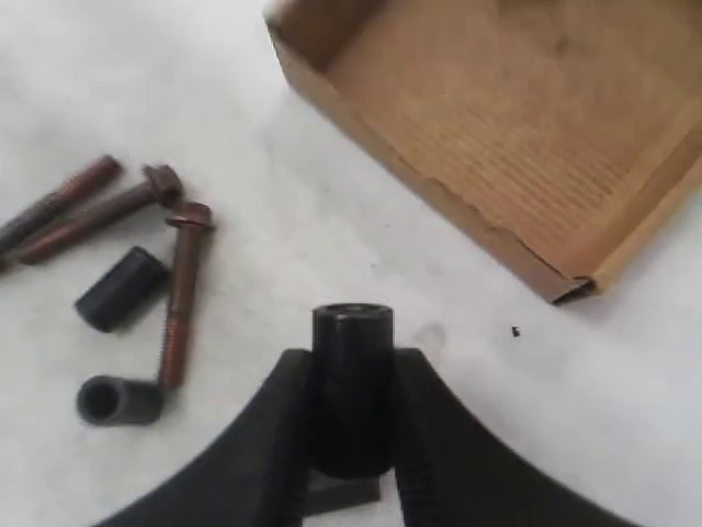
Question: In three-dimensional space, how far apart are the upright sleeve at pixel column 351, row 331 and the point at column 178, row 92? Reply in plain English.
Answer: 18.3 cm or so.

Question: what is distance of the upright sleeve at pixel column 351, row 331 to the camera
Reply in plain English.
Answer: Depth: 11.0 cm.

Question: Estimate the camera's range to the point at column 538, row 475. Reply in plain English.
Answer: Close to 7.2 cm.

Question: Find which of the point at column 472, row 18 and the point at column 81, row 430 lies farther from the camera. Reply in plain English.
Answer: That would be the point at column 472, row 18.

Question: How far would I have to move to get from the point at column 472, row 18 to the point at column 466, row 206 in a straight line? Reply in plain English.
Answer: My estimate is 10.3 cm.

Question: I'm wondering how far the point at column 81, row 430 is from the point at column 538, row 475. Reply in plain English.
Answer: Best guess: 19.7 cm.

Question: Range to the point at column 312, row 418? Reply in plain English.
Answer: 11.0 cm.

